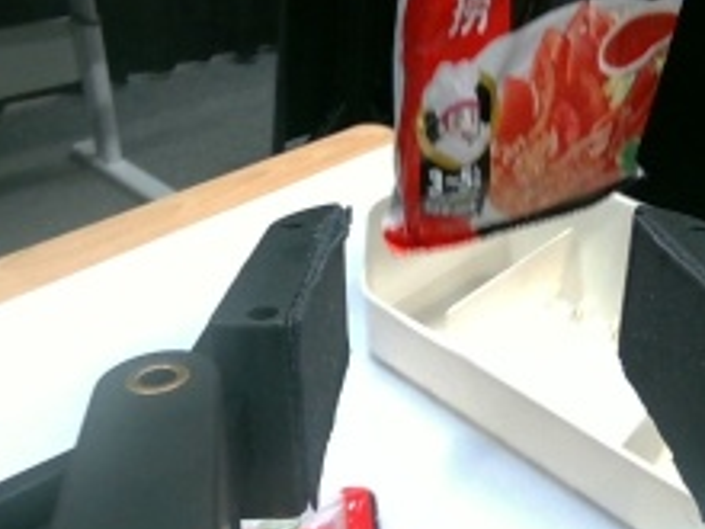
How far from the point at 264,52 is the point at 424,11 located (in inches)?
104.49

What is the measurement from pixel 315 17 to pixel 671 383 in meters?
1.524

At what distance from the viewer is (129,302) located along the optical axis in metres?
0.449

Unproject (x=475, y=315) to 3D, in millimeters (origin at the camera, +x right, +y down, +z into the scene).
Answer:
(70, 29, 384)

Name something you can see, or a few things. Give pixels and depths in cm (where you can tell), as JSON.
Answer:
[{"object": "tray", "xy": [536, 392]}, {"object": "hanging pouch", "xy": [536, 56], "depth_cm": 28.5}]

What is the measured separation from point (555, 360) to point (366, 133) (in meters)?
0.379

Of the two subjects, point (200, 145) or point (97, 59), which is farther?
point (200, 145)

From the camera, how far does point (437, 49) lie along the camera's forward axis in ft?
0.861

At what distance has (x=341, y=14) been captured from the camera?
1.526 m

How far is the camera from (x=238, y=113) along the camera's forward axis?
2.330 m

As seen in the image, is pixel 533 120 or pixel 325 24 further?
pixel 325 24

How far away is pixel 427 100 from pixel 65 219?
1.668m

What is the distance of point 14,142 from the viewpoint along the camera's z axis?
2107 mm

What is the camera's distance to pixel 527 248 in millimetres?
452

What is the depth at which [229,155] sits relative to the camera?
6.813 ft

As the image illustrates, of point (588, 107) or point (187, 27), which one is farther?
point (187, 27)

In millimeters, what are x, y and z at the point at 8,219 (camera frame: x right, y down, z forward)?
(-804, -103, 1771)

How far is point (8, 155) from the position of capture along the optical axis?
6.672ft
